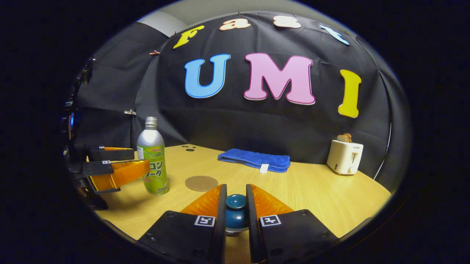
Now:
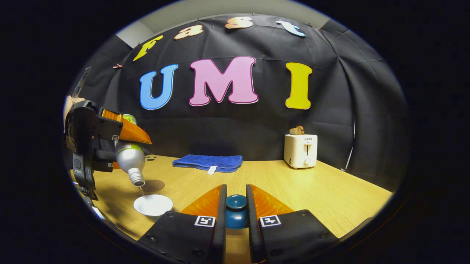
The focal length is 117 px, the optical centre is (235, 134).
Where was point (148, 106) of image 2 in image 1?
[195, 93]
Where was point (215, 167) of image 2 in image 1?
[267, 165]
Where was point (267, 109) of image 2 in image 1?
[319, 112]
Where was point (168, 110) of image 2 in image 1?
[218, 101]
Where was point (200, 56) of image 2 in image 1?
[254, 49]
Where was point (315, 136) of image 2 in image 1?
[361, 145]
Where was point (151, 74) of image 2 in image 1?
[199, 62]
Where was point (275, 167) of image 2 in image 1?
[321, 171]
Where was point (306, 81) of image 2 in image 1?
[357, 90]
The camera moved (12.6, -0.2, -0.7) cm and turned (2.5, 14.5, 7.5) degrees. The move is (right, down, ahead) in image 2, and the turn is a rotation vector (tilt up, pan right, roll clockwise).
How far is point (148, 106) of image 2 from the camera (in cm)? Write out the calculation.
In image 1: (195, 93)
Lens distortion: too large to triangulate
Depth by eye ≈ 62.0 cm
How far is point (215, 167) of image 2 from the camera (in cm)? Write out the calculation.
In image 1: (267, 165)
Lens distortion: too large to triangulate
Depth by eye ≈ 53.0 cm
